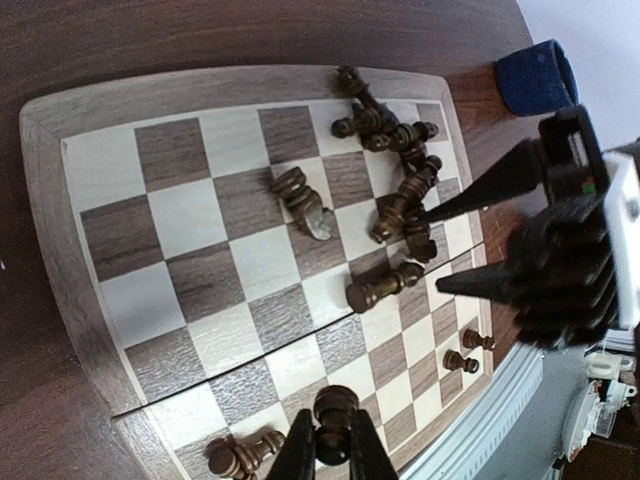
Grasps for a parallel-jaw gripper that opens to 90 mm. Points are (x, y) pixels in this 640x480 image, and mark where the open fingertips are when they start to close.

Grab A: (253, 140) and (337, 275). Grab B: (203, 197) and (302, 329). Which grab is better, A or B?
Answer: A

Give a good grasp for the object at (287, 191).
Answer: [[276, 234], [323, 185]]

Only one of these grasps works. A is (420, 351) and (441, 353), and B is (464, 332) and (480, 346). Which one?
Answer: B

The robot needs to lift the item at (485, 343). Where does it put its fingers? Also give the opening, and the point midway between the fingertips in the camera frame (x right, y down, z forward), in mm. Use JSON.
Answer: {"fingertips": [[465, 316], [480, 358]], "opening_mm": 51, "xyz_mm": [118, 73, 253]}

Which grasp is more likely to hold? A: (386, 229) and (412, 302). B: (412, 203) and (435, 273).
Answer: A

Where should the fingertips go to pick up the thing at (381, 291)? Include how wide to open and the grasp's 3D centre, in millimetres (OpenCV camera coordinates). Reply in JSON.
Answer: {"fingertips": [[369, 253], [386, 310]], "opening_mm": 37, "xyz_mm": [28, 19, 193]}

